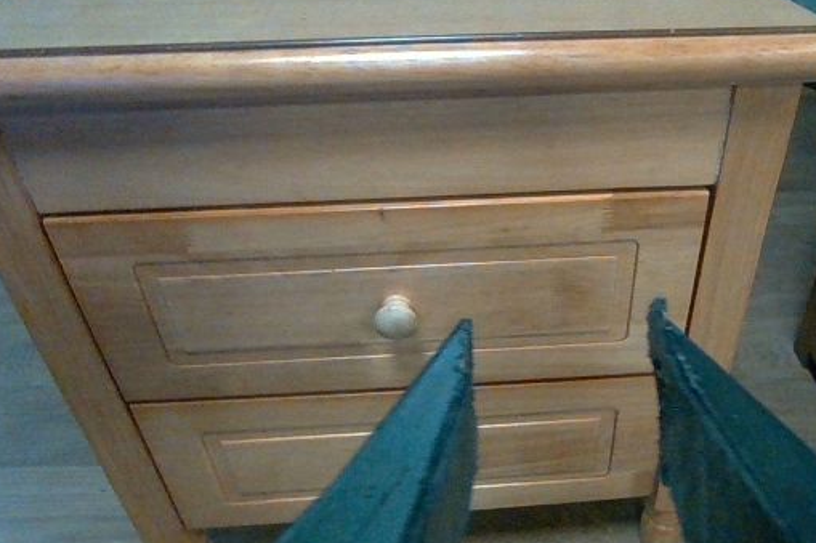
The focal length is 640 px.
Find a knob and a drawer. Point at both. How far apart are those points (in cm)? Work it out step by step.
Knob: pixel (398, 317), depth: about 37.7 cm
Drawer: pixel (388, 287), depth: about 38.2 cm
Offset in the image plane: about 1.8 cm
Depth offset = 38.2 - 37.7 = 0.5 cm
Straight-line distance = sqrt(offset in the image plane^2 + depth offset^2) = sqrt(1.8^2 + 0.5^2) = 1.9 cm
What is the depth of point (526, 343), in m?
0.41
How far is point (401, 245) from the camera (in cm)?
36.7
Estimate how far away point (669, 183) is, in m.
0.36
